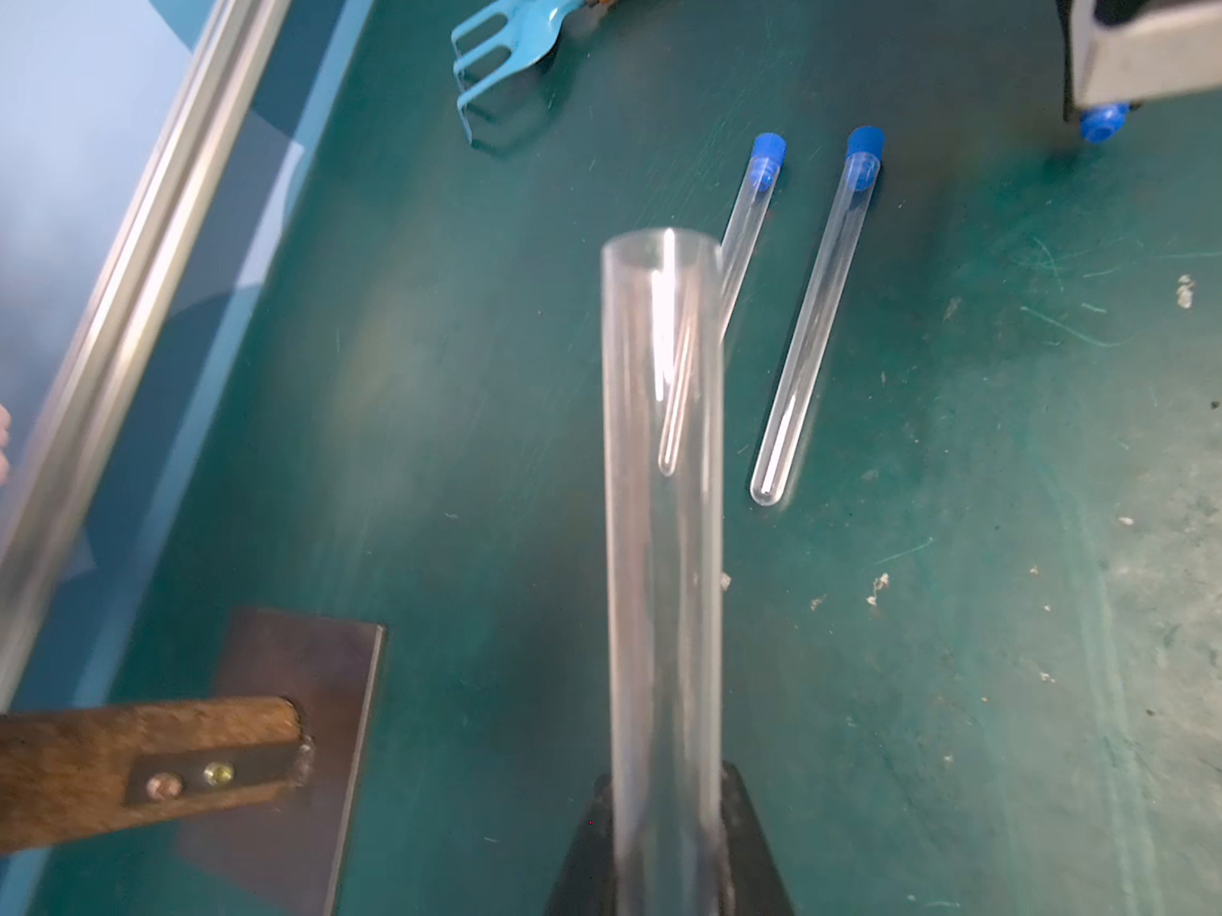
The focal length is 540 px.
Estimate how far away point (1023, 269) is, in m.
0.208
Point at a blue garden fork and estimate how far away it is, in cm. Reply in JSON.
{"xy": [533, 13], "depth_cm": 33.5}
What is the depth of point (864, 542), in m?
0.208
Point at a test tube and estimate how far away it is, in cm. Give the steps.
Position in the image: (867, 144)
Endpoints: (762, 505), (872, 127)
Apparent size = sqrt((872 - 762)^2 + (505 - 127)^2) = 394 px
Real size ≈ 16.1 cm
Distance = focal length * real size / apparent size = 540 * 16.1 / 394 = 22.1 cm
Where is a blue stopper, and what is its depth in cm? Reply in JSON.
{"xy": [770, 147], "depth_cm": 25.2}
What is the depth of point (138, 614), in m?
0.397
